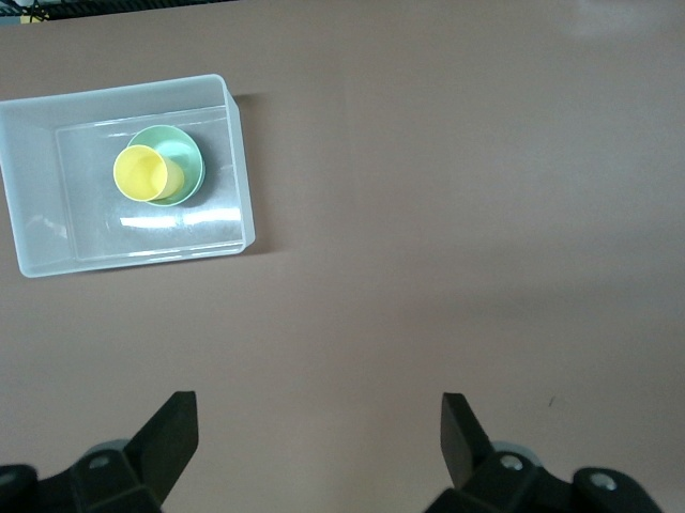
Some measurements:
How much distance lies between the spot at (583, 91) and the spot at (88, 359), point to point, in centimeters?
90.1 cm.
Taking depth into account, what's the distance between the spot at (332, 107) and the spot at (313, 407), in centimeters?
48.3 cm.
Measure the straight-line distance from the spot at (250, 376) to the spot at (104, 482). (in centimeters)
60.7 cm.
